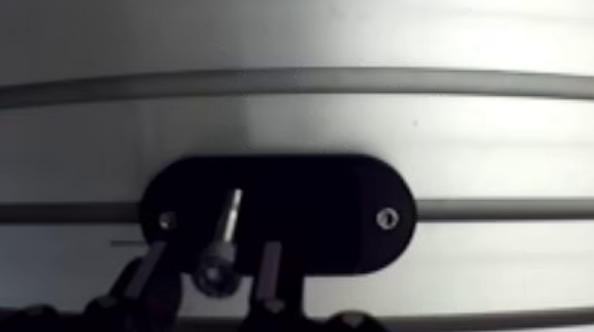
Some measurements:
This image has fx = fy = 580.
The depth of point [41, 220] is 0.232 meters.
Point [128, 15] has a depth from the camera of 0.209 meters.
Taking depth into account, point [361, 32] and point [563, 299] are 0.141 meters apart.
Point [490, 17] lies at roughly 0.203 meters from the camera.
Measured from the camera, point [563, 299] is 0.225 meters away.
